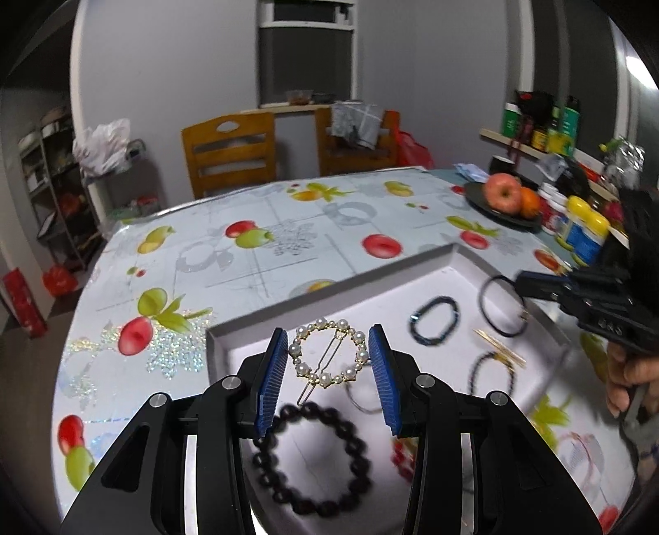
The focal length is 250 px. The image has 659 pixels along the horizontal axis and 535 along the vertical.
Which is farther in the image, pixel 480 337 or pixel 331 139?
pixel 331 139

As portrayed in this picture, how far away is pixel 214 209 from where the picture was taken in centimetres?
43.9

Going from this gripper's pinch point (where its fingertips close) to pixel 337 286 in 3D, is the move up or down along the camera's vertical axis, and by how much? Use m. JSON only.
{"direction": "up", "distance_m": 0.022}

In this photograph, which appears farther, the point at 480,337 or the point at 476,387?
the point at 480,337

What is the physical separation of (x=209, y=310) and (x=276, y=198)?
0.287 meters

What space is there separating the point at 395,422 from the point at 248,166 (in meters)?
1.193

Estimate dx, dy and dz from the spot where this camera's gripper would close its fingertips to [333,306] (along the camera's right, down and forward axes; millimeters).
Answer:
(4, -2, 112)

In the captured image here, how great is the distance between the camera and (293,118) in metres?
1.074

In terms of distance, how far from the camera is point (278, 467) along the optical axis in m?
0.134

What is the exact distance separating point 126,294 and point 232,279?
16.2cm

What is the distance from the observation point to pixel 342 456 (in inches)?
5.62

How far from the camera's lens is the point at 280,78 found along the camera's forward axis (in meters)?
0.981

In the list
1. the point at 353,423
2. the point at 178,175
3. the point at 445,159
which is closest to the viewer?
the point at 353,423

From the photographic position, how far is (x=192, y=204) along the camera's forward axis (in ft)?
1.489

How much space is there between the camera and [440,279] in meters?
0.286

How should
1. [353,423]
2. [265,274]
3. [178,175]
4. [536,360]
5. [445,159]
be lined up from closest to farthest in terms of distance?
[353,423] < [536,360] < [265,274] < [178,175] < [445,159]

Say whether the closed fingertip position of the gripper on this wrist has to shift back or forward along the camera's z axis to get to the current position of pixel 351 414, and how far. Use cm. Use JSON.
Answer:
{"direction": "forward", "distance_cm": 3.9}

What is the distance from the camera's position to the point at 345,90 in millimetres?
1127

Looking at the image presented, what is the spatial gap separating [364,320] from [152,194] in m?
1.282

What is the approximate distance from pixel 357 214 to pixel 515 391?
34.8 cm

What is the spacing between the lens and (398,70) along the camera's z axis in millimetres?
1036

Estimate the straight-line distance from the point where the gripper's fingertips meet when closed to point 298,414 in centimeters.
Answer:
7.7

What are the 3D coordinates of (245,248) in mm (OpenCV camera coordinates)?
(-119, -33, 341)

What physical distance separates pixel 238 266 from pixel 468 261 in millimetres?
288

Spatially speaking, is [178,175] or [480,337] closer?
[480,337]

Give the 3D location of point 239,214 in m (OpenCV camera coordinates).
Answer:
(-0.158, -0.101, 0.418)

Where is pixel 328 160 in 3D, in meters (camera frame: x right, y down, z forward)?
(-0.007, -0.525, 1.110)
